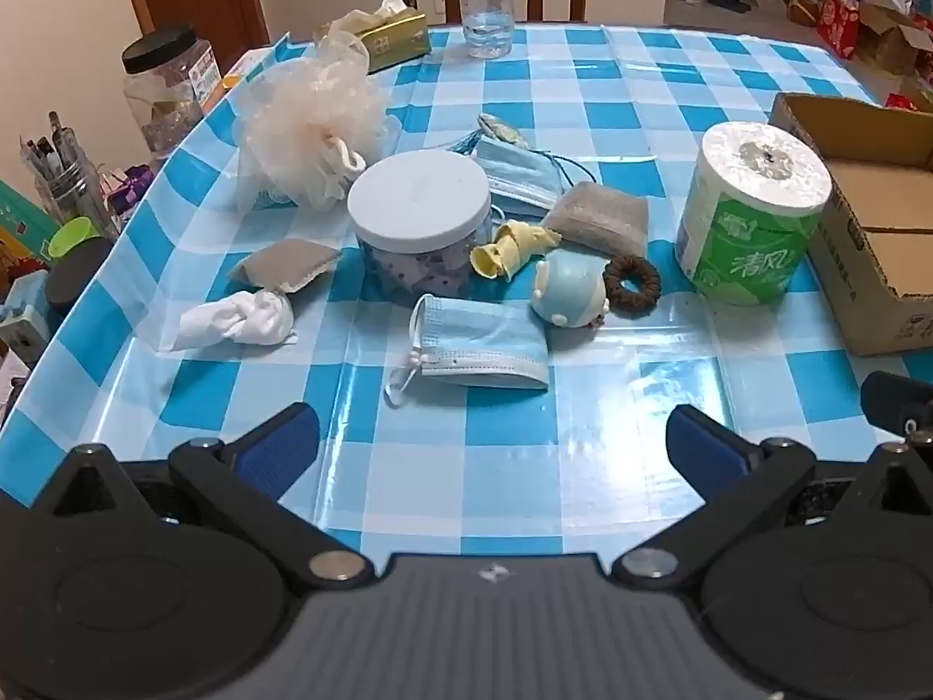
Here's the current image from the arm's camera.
Query: Which way should the toilet roll near <758, 190> slide to get farther from the centre of the photo, right or left?
Result: Right.
Query: If the image were rotated 90 degrees clockwise, would the small blue plush toy near <568, 297> be above or below the toilet roll near <758, 190>?
Result: Above.
Query: If I crop a thin strip at a time from the left side, which of the white-lidded jar near <418, 207> or the small blue plush toy near <568, 297> stays in the picture longer?
Result: The small blue plush toy.
